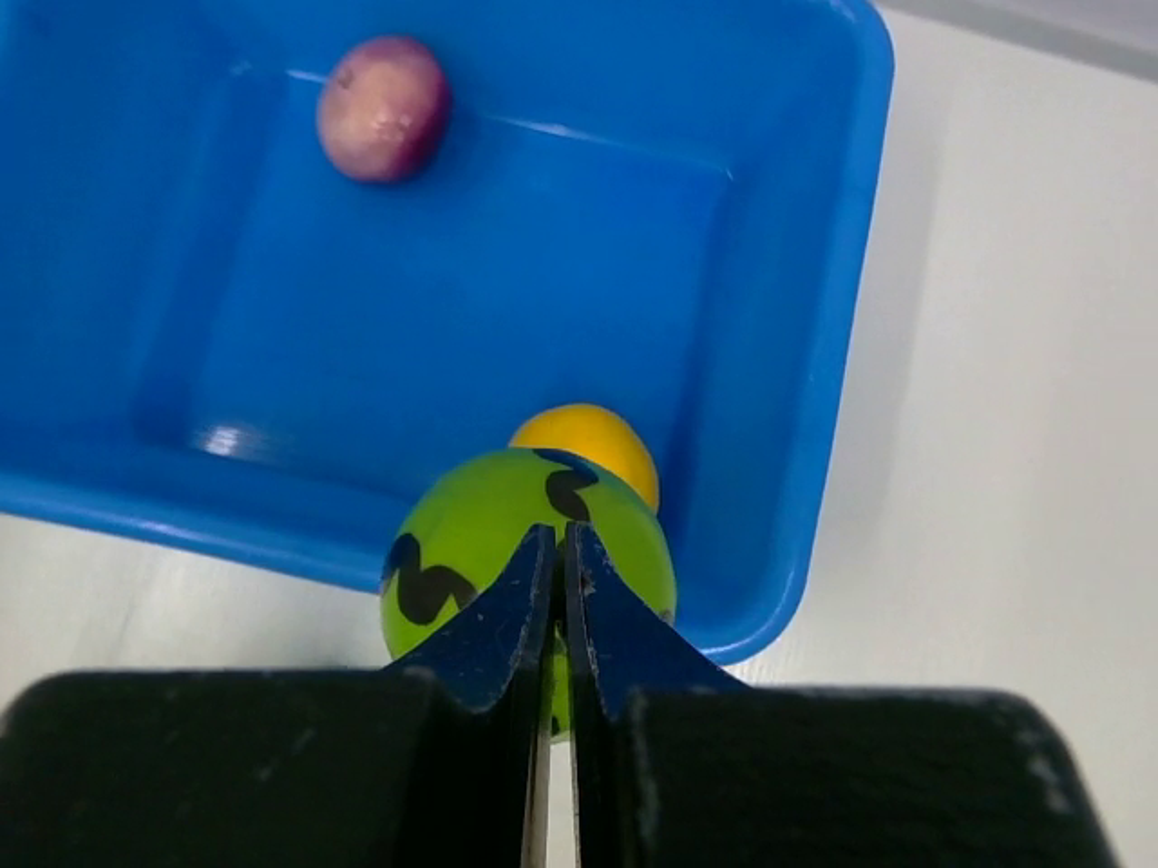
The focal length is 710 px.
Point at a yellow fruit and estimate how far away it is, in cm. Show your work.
Position in the image: (588, 433)
Endpoints: (534, 416), (655, 472)
Size in the image = √((655 − 534)² + (472 − 416)²) = 133 px
Actual size ≈ 6.6 cm
Depth = focal length × actual size ÷ size in the image = 710 × 6.6 ÷ 133 = 35.2 cm
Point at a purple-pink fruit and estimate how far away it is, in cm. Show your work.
Position in the image: (384, 107)
Endpoints: (351, 177), (418, 43)
Size in the image = √((418 − 351)² + (177 − 43)²) = 150 px
Actual size ≈ 7.9 cm
Depth = focal length × actual size ÷ size in the image = 710 × 7.9 ÷ 150 = 37.4 cm
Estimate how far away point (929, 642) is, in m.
0.41
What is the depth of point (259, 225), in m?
0.41
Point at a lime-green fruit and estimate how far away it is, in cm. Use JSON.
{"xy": [473, 519], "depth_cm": 17.8}
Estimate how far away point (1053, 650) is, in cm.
41.0
